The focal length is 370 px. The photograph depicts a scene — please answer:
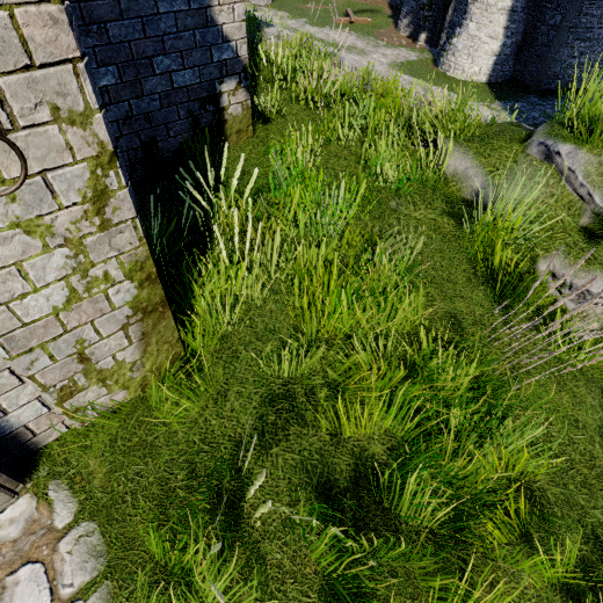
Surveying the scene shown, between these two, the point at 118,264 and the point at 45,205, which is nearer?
the point at 45,205

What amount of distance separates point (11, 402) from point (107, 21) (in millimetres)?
3887

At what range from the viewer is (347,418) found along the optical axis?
9.72 feet

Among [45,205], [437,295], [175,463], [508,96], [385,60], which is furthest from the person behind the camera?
[385,60]

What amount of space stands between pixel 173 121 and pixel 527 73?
82.5 ft

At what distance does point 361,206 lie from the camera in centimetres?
489

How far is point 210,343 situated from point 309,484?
4.73 feet

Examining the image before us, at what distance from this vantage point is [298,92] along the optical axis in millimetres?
6670

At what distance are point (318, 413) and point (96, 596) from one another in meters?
1.80

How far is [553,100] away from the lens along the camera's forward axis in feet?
68.5

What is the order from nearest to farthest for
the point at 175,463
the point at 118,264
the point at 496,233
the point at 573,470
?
the point at 118,264 < the point at 175,463 < the point at 573,470 < the point at 496,233

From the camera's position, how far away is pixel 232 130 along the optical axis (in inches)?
219

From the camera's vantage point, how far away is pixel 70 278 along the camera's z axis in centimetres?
198

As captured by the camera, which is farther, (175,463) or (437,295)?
(437,295)

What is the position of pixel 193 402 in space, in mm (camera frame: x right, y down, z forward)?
(-878, 821, 2947)

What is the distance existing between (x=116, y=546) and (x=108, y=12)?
4843 millimetres

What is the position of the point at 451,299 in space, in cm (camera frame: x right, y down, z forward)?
(154, -1, 388)

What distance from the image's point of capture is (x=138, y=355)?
2.69 metres

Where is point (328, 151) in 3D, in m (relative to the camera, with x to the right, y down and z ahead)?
(0.41, -2.33, 5.85)

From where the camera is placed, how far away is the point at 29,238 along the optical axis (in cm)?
172

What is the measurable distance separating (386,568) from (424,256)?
308 centimetres

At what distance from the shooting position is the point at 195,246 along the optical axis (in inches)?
166
